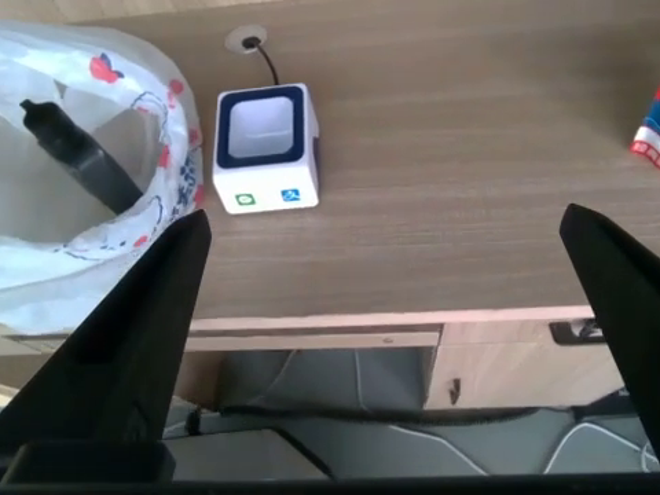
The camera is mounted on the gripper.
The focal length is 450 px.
How far is point (297,153) from me, looking through this camera, in mm? Leave out the unit. Answer: 420
Quick sanity check: point (451,94) more than 210 mm out from the camera? Answer: Yes
distance camera point (530,409)
[mm] Leave out the unit. Answer: 997
Need to know if point (600,145) is further from the camera than point (222,354). Answer: No
If I'm looking through this camera, how far away is point (659,154), in mm? Leave out the unit. Answer: 418
